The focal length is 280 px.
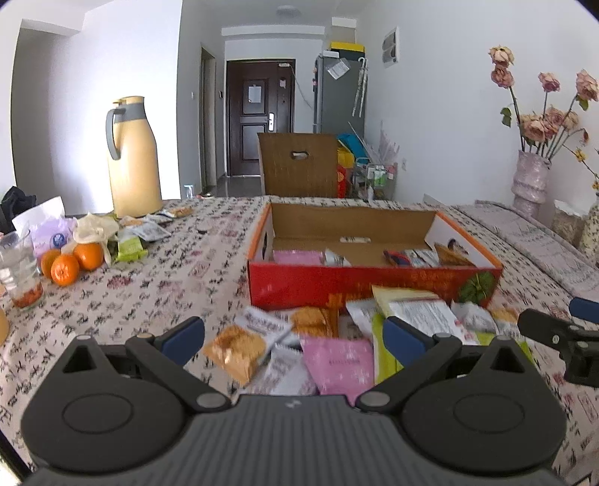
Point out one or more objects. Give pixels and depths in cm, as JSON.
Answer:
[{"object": "desk", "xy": [169, 284], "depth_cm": 36.8}, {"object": "pink sachet", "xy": [339, 365], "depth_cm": 21.8}, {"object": "orange cracker pack", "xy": [234, 353], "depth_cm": 24.4}]

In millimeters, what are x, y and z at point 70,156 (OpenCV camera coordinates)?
(-2657, -1107, 2381)

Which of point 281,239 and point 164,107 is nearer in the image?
point 281,239

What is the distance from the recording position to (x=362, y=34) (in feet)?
8.513

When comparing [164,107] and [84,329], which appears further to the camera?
[164,107]

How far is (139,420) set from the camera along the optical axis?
4.5cm

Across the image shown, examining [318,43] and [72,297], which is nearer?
[72,297]

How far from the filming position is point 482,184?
3.442 ft

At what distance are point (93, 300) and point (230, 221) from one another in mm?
345

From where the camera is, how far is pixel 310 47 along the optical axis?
12.521ft

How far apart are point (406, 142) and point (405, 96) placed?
372 millimetres

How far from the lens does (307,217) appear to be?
50.5 cm

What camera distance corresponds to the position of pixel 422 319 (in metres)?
0.240

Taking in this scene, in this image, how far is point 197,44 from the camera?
101.07 inches

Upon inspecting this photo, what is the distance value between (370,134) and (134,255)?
281.5cm

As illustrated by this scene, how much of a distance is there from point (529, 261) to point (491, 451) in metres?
0.640

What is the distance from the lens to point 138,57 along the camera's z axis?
2.024 meters

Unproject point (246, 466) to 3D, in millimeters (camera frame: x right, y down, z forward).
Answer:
(-9, 39, 38)
